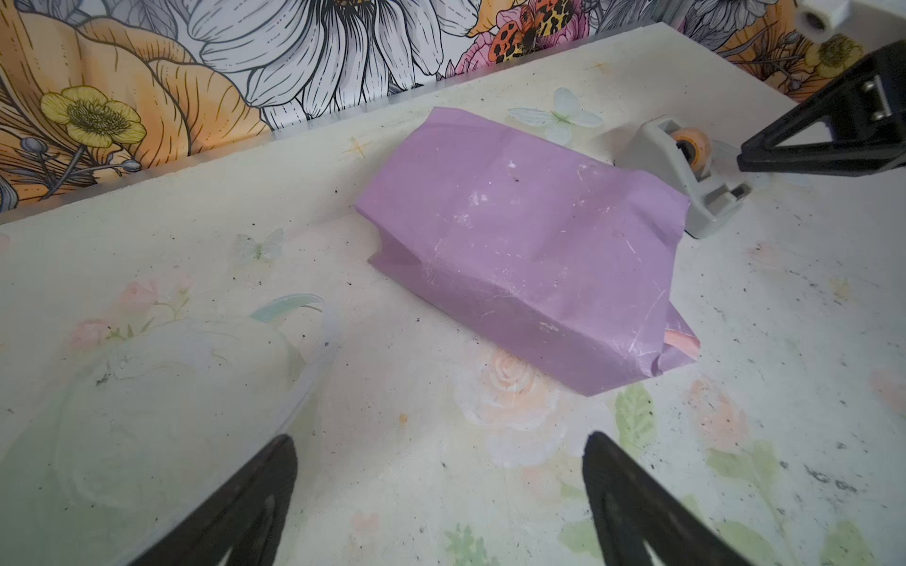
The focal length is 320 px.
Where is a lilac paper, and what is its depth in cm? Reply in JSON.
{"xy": [530, 237], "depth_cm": 20.9}
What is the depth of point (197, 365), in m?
0.234
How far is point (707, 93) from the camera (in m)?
0.447
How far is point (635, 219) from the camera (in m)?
0.206
